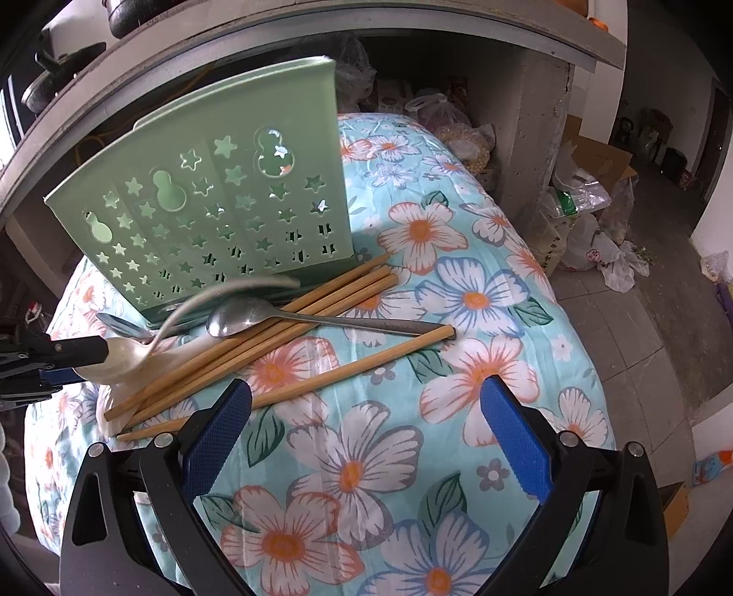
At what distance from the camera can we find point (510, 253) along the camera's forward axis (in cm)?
19.9

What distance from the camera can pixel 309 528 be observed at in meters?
0.106

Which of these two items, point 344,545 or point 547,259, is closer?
point 344,545

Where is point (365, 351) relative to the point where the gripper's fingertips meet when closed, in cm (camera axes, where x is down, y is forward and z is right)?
(-0.8, 3.6, 0.0)

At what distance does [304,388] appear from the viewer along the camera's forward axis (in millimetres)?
150

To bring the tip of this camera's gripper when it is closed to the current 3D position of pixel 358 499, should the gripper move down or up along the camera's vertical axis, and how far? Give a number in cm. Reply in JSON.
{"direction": "down", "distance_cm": 6.1}

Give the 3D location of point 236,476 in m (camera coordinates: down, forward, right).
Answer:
(0.096, 0.122, -0.070)

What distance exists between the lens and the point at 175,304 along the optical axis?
17.9 centimetres

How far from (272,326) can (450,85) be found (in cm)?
83.9

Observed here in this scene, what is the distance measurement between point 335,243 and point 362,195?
0.302 ft

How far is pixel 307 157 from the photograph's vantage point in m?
0.123

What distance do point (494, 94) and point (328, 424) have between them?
2.231 ft

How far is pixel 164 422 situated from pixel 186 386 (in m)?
0.031

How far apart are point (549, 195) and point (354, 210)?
648mm

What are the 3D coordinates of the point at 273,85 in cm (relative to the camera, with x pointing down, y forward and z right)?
(-9.2, 8.9, -3.8)

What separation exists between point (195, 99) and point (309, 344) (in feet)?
0.489

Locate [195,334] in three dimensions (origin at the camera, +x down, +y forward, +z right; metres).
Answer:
(0.023, 0.177, -0.121)

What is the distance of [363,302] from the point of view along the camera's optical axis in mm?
185

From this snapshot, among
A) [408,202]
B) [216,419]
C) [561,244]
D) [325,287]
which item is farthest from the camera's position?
[561,244]

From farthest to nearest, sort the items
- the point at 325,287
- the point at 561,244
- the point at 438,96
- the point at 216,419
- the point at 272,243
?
the point at 561,244 → the point at 438,96 → the point at 325,287 → the point at 272,243 → the point at 216,419

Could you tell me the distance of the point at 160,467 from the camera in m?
0.051

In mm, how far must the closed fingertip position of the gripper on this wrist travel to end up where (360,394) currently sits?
24

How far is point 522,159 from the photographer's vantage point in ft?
1.566

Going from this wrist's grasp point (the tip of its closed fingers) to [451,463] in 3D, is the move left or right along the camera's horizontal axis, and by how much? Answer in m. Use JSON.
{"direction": "right", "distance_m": 0.044}

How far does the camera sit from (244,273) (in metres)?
0.175

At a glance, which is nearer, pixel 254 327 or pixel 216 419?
pixel 216 419

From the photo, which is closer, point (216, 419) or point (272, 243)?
point (216, 419)
